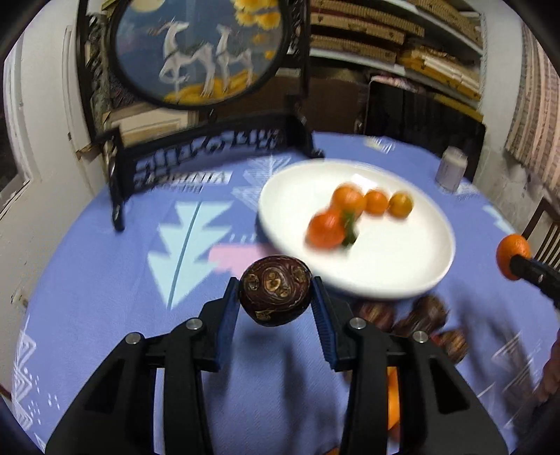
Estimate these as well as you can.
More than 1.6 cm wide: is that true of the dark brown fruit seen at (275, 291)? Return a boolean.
True
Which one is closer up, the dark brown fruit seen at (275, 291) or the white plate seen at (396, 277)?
dark brown fruit
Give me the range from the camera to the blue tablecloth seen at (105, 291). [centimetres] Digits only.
17.7
